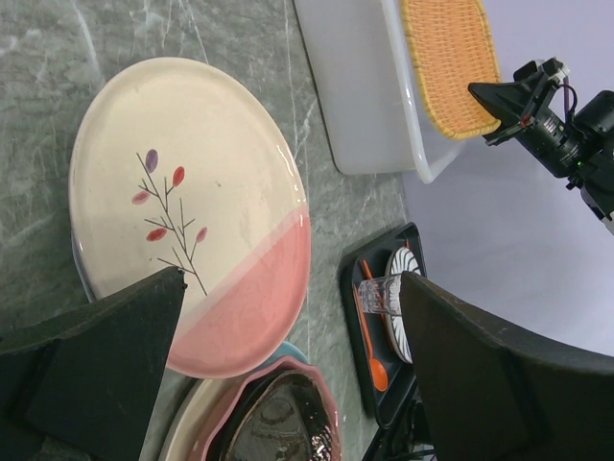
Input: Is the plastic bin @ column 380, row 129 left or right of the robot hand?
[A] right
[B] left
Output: [A]
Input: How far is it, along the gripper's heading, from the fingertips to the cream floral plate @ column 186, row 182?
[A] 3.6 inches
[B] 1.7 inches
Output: [A]
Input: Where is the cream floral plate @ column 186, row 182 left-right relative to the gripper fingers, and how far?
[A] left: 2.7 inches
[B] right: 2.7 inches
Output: [A]
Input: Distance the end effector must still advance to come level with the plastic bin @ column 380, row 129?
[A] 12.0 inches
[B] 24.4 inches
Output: [A]
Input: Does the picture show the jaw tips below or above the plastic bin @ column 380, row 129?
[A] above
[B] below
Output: [B]
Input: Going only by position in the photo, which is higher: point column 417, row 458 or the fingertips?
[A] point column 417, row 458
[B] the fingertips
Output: [B]
